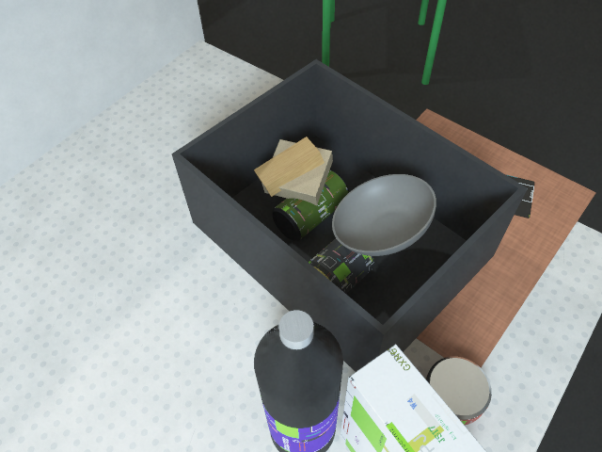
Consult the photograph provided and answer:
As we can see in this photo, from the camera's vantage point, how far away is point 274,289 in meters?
0.809

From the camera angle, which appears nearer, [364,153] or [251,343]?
[251,343]

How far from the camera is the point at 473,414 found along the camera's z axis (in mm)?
689

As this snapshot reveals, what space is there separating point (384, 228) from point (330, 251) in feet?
0.286

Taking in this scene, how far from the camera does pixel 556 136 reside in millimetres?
1871

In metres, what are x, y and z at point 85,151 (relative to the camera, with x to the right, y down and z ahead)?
(-0.410, -0.142, 1.023)

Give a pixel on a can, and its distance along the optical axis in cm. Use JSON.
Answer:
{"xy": [461, 387], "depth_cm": 70.9}

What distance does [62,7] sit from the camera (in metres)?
0.905

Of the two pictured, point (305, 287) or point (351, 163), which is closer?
point (305, 287)

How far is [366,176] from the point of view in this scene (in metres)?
0.967

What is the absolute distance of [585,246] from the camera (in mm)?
875

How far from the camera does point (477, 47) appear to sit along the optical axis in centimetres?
216.5

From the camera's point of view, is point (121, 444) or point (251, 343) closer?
point (121, 444)

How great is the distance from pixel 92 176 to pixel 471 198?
0.663m

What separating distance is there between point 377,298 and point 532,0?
2076 mm

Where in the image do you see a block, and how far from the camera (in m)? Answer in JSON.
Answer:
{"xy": [289, 165], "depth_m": 0.839}

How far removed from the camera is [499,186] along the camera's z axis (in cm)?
75.5

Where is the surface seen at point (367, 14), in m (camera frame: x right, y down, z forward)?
(0.285, -0.906, 2.312)

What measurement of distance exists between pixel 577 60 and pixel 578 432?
1.458 m
